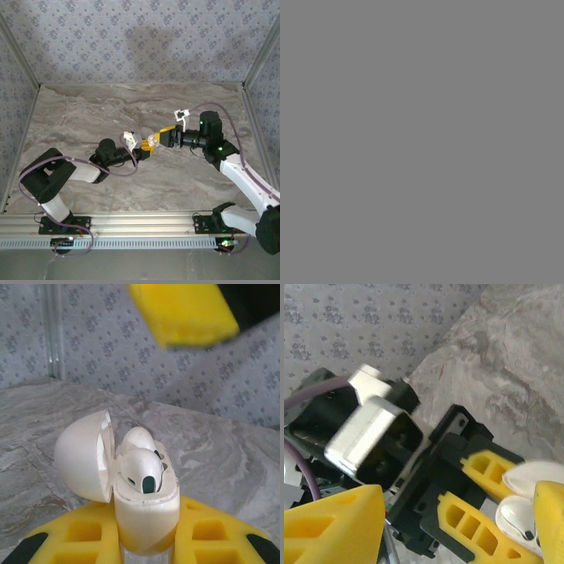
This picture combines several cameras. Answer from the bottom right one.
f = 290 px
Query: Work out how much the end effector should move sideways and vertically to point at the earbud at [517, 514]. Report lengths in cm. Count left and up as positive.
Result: [-2.9, -4.5]
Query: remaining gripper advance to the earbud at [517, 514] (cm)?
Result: 3.1
